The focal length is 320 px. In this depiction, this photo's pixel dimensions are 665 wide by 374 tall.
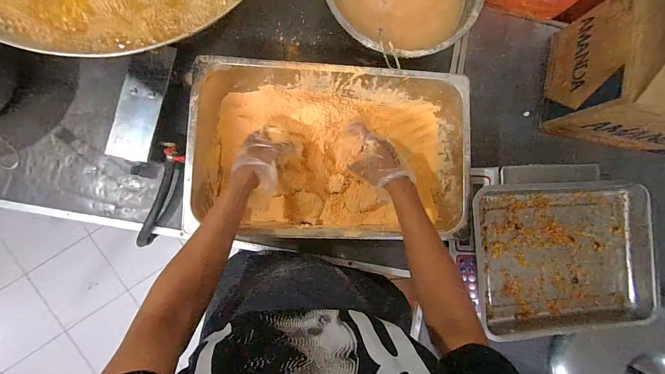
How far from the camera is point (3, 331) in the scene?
4.516 feet

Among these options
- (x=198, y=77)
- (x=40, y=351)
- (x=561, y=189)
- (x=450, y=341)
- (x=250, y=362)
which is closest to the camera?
(x=250, y=362)

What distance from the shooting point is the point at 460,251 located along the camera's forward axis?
2.227 ft

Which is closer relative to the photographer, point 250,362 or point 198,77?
point 250,362

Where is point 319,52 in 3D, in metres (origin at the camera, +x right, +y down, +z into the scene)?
(-0.031, -0.322, 0.764)

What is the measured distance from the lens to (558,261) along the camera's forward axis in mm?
661

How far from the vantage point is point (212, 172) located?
0.657 meters

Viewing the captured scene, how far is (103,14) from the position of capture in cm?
45.3

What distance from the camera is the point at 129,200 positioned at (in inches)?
27.42

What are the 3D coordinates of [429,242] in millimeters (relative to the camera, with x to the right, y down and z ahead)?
(153, 88, 496)

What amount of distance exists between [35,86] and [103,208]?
0.918 ft

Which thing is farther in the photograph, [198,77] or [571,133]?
[571,133]

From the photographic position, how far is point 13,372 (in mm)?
1377

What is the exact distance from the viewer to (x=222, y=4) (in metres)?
0.465

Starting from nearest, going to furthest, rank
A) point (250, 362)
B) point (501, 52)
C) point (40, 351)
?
point (250, 362)
point (501, 52)
point (40, 351)

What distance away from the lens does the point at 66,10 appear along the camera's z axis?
0.452 m

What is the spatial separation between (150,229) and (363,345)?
1.792 feet

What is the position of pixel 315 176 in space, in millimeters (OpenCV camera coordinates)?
(-37, -23, 695)

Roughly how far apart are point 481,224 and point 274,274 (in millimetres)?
416

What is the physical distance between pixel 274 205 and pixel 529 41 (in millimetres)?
746

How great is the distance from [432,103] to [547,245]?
1.278 ft

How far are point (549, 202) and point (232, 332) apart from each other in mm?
642
